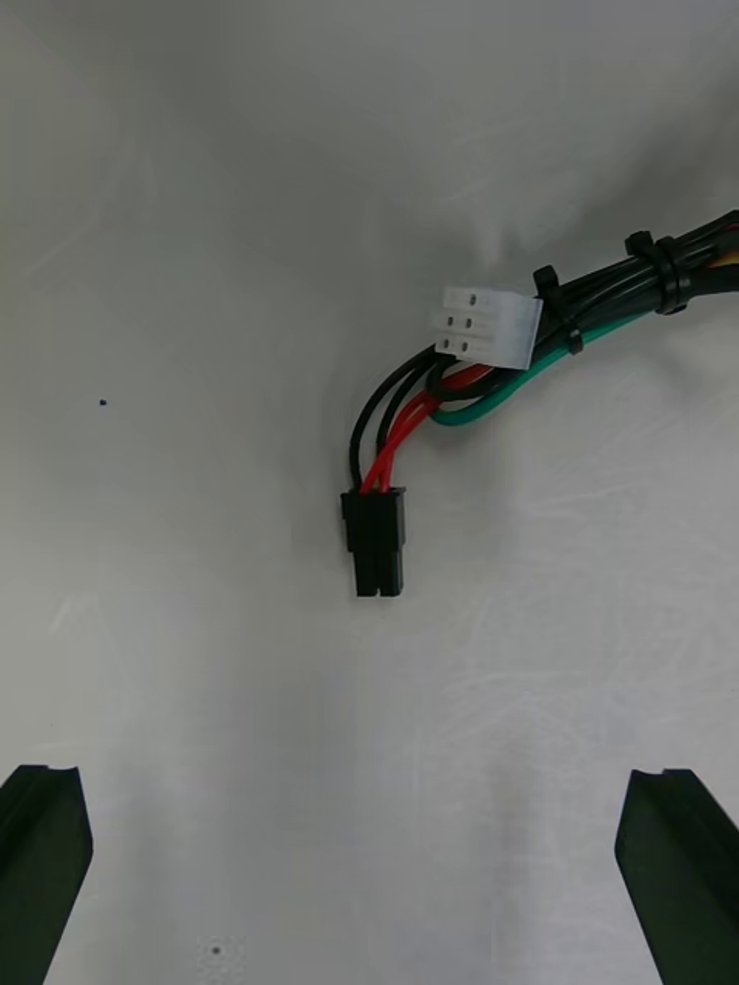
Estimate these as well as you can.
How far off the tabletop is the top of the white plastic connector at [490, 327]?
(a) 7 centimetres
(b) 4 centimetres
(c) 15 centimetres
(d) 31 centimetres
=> b
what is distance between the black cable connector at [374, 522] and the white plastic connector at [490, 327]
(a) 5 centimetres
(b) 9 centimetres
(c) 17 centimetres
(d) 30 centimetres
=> a
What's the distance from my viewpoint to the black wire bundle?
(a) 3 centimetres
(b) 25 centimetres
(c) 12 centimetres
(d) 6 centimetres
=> c
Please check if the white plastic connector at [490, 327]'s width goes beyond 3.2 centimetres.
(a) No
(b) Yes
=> a
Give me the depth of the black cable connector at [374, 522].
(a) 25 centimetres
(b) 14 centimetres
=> b
